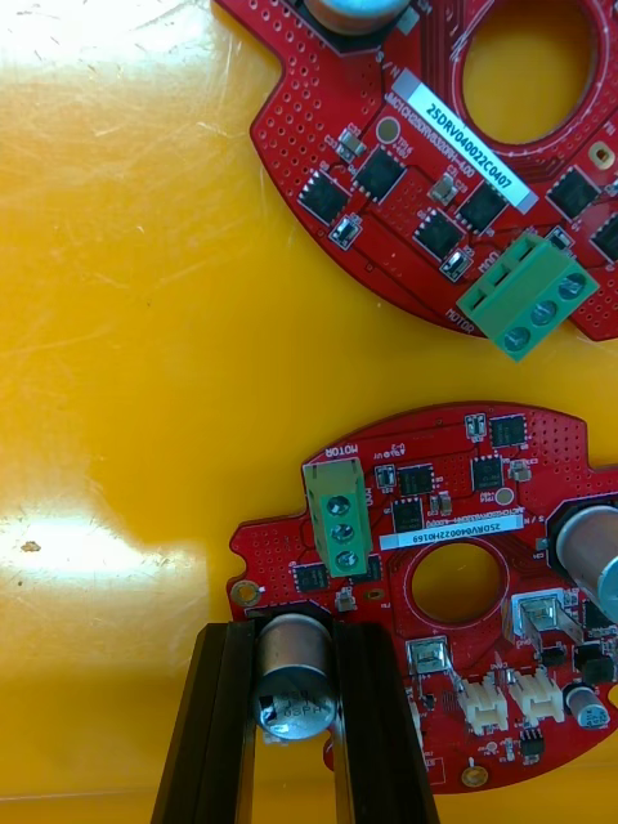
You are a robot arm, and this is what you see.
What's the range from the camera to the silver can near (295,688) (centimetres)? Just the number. 8.9
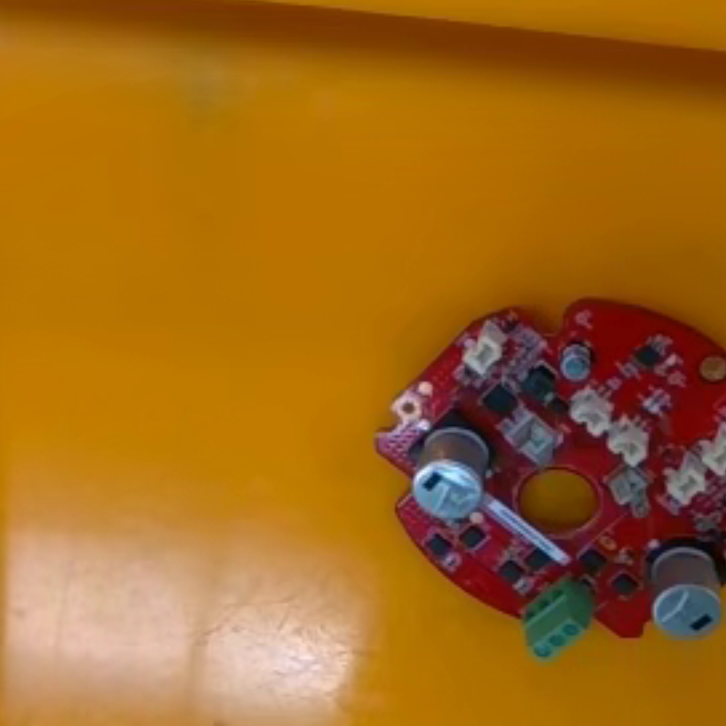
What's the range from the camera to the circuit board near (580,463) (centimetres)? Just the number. 24.5
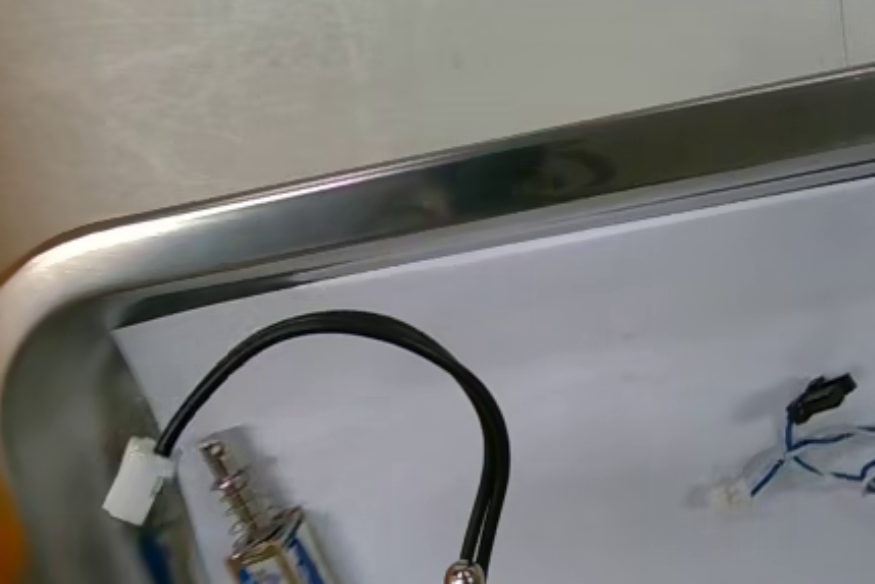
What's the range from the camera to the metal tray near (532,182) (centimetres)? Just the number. 13.3
